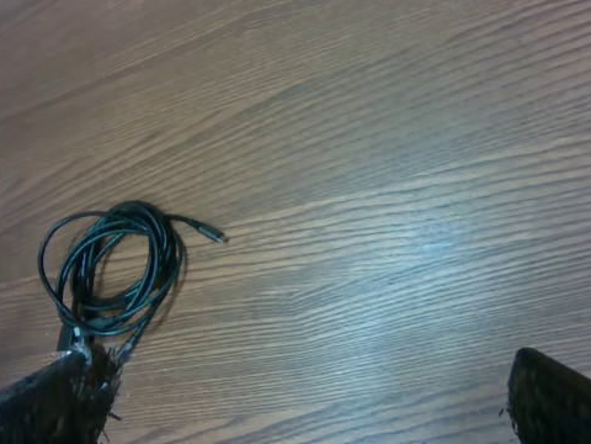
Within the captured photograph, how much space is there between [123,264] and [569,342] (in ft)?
1.256

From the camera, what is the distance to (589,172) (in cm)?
28.0

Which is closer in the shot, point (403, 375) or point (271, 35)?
point (403, 375)

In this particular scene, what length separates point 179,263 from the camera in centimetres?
36.9

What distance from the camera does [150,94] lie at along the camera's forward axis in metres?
0.441

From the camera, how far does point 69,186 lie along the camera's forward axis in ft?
1.469

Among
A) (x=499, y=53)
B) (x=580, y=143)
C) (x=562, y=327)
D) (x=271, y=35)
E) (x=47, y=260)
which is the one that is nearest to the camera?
(x=562, y=327)

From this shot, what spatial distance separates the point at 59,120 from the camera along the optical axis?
1.571 feet

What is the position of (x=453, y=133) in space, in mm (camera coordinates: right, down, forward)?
(130, -72, 320)

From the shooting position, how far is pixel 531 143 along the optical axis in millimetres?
298

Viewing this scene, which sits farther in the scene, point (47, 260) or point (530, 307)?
point (47, 260)

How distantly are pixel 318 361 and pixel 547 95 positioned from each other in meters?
0.278

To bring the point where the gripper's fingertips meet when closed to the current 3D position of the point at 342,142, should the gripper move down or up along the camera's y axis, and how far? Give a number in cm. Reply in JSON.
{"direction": "up", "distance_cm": 10.5}

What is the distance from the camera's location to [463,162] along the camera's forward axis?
0.312 meters

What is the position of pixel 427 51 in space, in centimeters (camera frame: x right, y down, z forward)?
(11.7, -15.0, 34.4)

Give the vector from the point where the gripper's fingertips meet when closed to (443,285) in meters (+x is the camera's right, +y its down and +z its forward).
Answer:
(0.107, 0.014, 0.202)

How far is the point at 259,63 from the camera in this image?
40.2cm

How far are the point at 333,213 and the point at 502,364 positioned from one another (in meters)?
0.170

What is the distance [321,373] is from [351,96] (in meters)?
0.238

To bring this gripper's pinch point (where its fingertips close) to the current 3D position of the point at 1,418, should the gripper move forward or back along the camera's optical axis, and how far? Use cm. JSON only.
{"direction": "back", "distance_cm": 3.1}

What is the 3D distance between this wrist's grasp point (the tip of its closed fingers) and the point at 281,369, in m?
0.245

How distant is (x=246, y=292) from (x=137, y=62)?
299 millimetres

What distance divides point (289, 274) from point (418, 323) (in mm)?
111

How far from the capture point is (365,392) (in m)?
0.299

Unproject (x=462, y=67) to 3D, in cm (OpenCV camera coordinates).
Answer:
(14.2, -13.2, 33.1)

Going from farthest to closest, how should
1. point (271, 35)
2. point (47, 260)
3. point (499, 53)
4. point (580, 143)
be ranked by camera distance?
point (47, 260)
point (271, 35)
point (499, 53)
point (580, 143)

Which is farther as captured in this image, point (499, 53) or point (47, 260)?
point (47, 260)
